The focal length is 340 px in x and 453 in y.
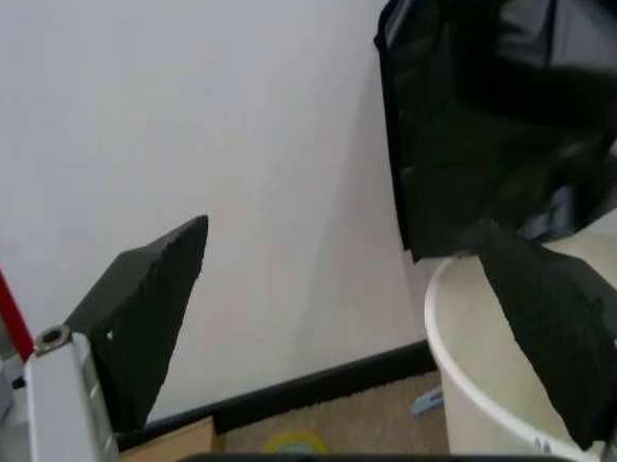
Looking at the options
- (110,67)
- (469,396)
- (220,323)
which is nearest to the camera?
(469,396)

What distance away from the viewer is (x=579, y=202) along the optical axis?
37.5 centimetres

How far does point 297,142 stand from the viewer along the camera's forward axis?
50.9 centimetres

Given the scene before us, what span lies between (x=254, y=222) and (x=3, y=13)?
1.236 ft

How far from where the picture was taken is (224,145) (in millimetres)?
502

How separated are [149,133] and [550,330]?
20.10 inches

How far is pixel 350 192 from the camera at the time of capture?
0.538 metres

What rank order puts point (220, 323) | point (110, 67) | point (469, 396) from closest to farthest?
point (469, 396), point (110, 67), point (220, 323)

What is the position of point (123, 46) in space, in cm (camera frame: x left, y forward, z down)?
(24.7, 45.4, -18.5)

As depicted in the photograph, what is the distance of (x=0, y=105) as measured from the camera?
0.464 meters

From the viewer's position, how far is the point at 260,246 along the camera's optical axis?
552mm

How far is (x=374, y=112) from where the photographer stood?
1.659 feet

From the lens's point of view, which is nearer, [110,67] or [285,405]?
[110,67]

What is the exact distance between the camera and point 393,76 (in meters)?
0.431

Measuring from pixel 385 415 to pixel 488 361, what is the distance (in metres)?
0.239

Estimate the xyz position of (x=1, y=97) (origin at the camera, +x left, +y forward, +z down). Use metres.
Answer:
(0.414, 0.461, -0.136)

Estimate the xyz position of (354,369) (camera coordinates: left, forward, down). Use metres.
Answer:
(-0.087, 0.631, 0.192)

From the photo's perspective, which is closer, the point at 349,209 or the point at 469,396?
the point at 469,396

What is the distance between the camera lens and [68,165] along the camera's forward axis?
493 mm

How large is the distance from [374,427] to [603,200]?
1.355 feet

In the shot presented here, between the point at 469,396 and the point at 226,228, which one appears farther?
the point at 226,228

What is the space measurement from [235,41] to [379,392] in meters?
0.508

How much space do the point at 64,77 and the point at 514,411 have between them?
0.678 m
